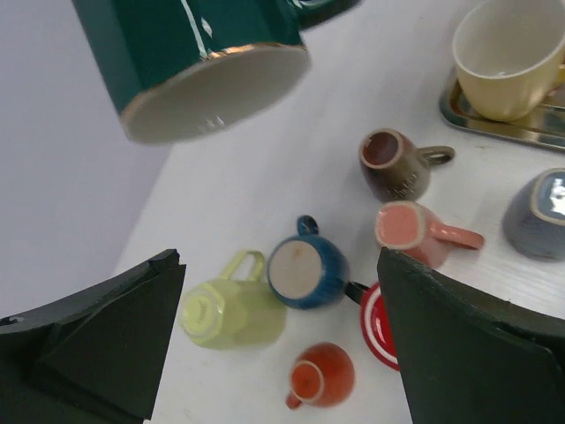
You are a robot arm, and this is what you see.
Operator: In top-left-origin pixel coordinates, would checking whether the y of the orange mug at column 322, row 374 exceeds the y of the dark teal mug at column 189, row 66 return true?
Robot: yes
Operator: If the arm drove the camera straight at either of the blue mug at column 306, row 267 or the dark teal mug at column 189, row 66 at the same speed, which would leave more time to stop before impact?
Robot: the blue mug
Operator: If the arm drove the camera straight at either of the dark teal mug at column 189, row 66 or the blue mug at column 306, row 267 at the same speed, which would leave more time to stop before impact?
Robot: the blue mug
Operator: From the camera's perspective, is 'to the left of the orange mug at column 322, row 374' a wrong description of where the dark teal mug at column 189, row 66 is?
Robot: no
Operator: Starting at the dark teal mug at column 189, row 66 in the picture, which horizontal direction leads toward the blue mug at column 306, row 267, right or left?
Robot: right
